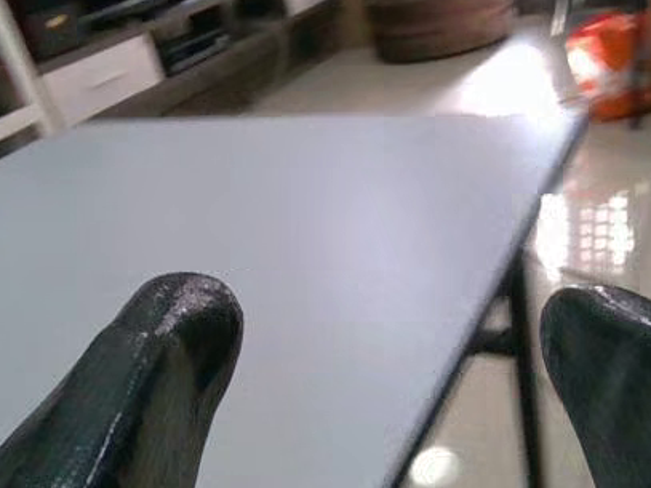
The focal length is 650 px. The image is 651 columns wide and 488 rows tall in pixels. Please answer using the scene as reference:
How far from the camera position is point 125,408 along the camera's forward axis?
65mm

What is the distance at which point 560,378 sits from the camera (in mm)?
97

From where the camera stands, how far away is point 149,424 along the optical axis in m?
0.067

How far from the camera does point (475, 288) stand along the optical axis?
1.305 feet

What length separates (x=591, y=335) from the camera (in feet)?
0.289

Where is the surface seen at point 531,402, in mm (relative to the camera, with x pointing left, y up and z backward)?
(-224, -171, -700)

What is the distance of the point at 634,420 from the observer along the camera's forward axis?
76 mm

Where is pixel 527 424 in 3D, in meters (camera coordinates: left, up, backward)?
(-0.224, -0.201, -0.718)

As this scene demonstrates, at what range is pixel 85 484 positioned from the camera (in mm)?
58

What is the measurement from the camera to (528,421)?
717mm

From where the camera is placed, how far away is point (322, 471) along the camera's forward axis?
0.305m

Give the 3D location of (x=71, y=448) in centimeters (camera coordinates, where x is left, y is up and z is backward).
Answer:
(2.3, -1.9, -6.0)
